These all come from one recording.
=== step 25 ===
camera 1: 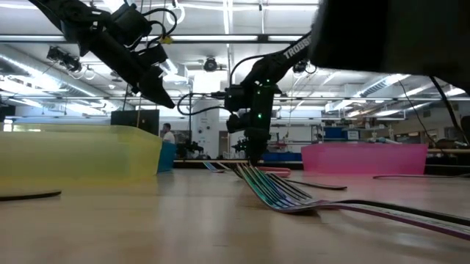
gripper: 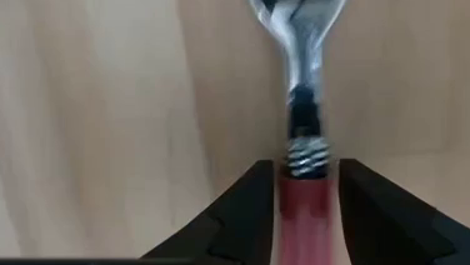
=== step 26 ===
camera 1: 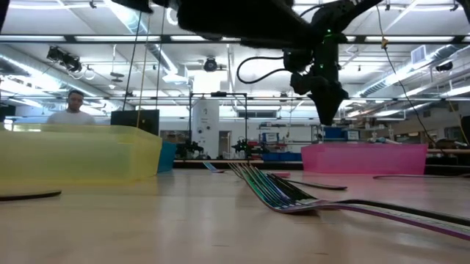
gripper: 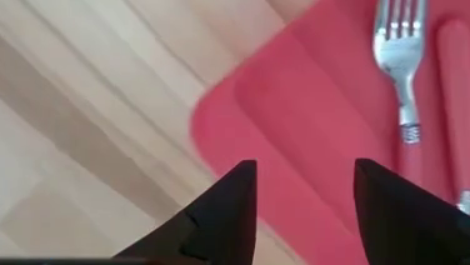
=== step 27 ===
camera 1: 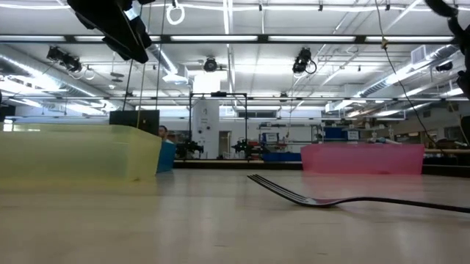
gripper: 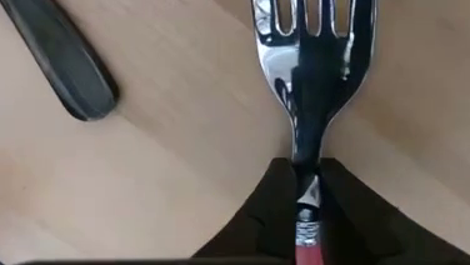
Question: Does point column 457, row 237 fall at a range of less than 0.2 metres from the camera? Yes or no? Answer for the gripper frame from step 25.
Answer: yes

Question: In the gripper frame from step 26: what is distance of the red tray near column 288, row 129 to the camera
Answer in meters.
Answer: about 0.225 metres

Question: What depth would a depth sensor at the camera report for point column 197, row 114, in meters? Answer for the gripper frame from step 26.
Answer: about 0.225 metres

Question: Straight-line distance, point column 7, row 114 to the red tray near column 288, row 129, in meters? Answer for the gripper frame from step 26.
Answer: about 0.154 metres

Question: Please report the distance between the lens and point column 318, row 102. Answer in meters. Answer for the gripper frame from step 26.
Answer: about 0.218 metres

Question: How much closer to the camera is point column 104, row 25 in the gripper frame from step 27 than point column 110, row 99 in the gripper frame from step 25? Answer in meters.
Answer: 0.020 metres

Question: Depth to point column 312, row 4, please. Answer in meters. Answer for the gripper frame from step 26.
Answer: about 0.201 metres

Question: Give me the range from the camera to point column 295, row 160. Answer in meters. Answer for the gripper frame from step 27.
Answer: about 0.101 metres

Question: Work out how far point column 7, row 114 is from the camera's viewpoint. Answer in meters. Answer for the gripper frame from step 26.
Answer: about 0.232 metres

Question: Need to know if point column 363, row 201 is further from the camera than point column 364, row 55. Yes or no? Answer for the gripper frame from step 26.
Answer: no

